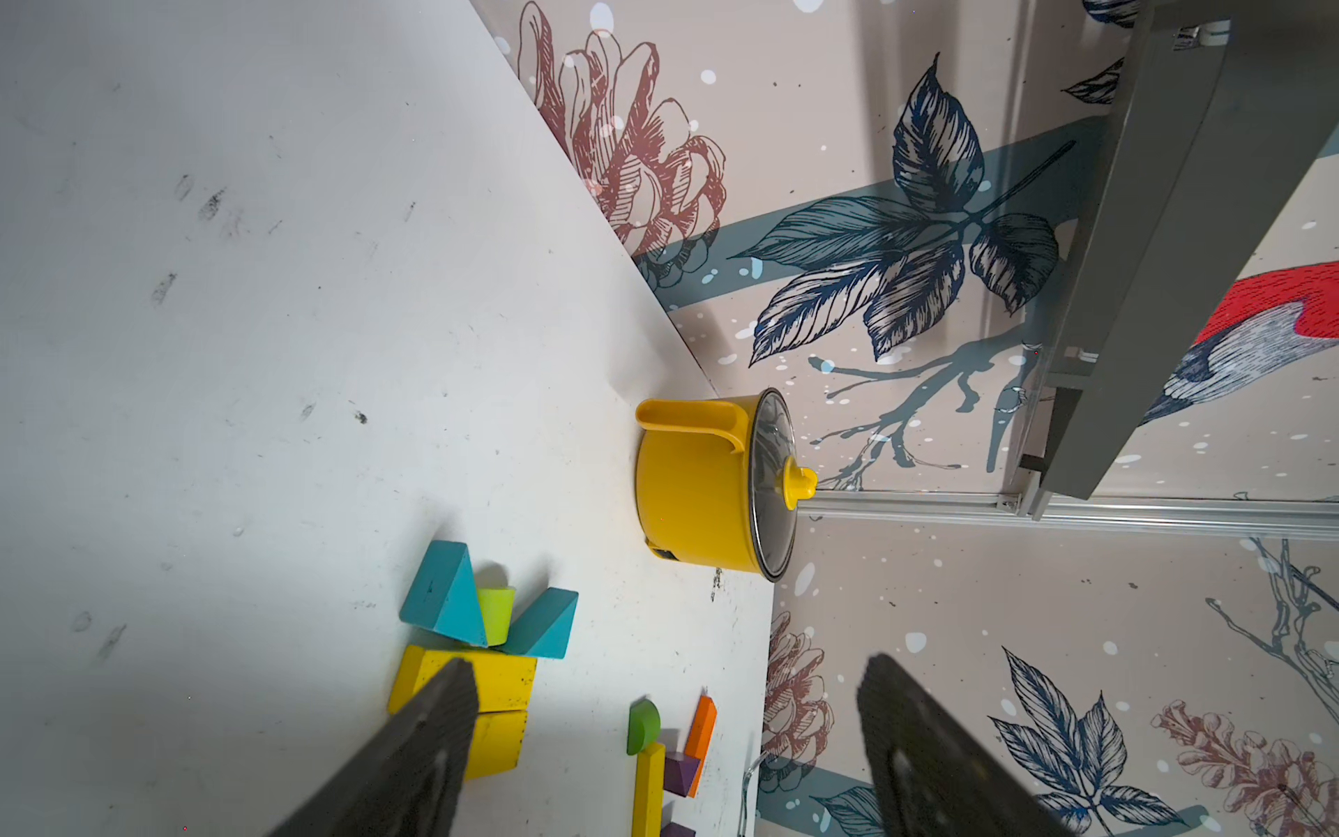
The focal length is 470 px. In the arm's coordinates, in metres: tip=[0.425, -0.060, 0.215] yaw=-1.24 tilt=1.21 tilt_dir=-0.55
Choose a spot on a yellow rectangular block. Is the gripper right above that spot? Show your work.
Yellow rectangular block: at (499, 727)
Spot straight below the gripper: (204, 592)
Offset right in the picture ≈ 0.142 m
Offset up in the picture ≈ -0.095 m
Picture right, in the arm's axes = (cos(yaw), sin(yaw)) = (cos(-1.24), sin(-1.24)) = (0.325, -0.946)
Picture up, in the arm's axes = (-sin(yaw), cos(yaw)) = (0.946, 0.325)
Move = offset right × picture right + offset up × picture up = 0.142 × (0.325, -0.946) + (-0.095) × (0.946, 0.325) = (-0.044, -0.165) m
New position = tip + move = (0.425, -0.060) + (-0.044, -0.165) = (0.381, -0.225) m
Distance to move = √((-0.044)² + (-0.165)²) = 0.171 m
Lined up (within 0.02 m)? 0.171 ≥ 0.02, so no
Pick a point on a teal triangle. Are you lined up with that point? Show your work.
Teal triangle: at (541, 632)
Spot straight below the gripper: (204, 592)
Offset right in the picture ≈ 0.161 m
Offset up in the picture ≈ -0.047 m
Picture right, in the arm's axes = (cos(yaw), sin(yaw)) = (cos(-1.24), sin(-1.24)) = (0.325, -0.946)
Picture up, in the arm's axes = (-sin(yaw), cos(yaw)) = (0.946, 0.325)
Move = offset right × picture right + offset up × picture up = 0.161 × (0.325, -0.946) + (-0.047) × (0.946, 0.325) = (0.008, -0.168) m
New position = tip + move = (0.425, -0.060) + (0.008, -0.168) = (0.433, -0.228) m
Distance to move = √(0.008² + (-0.168)²) = 0.168 m
Lined up (within 0.02 m)? 0.168 ≥ 0.02, so no
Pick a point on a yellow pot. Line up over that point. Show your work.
Yellow pot: at (722, 483)
Spot straight below the gripper: (204, 592)
Offset right in the picture ≈ 0.295 m
Offset up in the picture ≈ 0.044 m
Picture right, in the arm's axes = (cos(yaw), sin(yaw)) = (cos(-1.24), sin(-1.24)) = (0.325, -0.946)
Picture up, in the arm's axes = (-sin(yaw), cos(yaw)) = (0.946, 0.325)
Move = offset right × picture right + offset up × picture up = 0.295 × (0.325, -0.946) + 0.044 × (0.946, 0.325) = (0.137, -0.265) m
New position = tip + move = (0.425, -0.060) + (0.137, -0.265) = (0.562, -0.325) m
Distance to move = √(0.137² + (-0.265)²) = 0.298 m
Lined up before moving (within 0.02 m)? 0.298 ≥ 0.02, so no
